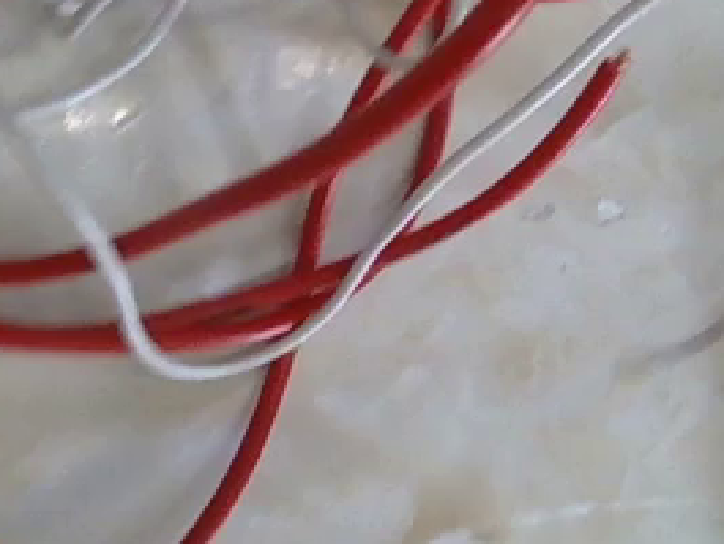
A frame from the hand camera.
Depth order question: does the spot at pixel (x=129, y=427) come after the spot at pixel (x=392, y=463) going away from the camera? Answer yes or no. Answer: No
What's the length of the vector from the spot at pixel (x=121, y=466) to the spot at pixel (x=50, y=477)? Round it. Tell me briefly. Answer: About 0.01 m, straight-line.
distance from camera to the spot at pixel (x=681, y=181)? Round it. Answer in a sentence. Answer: Its depth is about 0.20 m.
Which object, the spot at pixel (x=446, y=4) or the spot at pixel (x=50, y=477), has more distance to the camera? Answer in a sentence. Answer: The more distant is the spot at pixel (x=446, y=4).
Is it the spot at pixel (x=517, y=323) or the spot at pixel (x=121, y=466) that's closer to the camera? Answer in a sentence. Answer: It's the spot at pixel (x=121, y=466).
